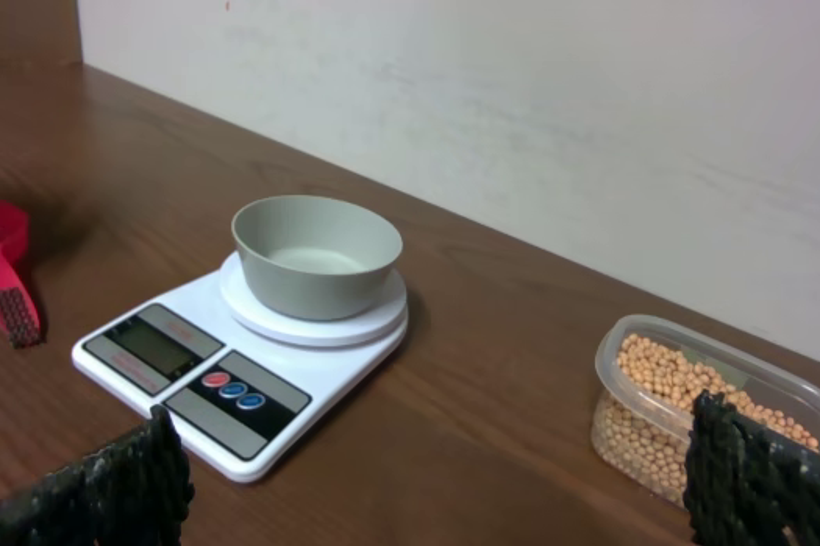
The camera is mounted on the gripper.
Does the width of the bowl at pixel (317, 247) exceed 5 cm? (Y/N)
Y

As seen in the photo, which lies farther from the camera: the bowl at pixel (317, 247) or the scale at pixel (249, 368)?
the bowl

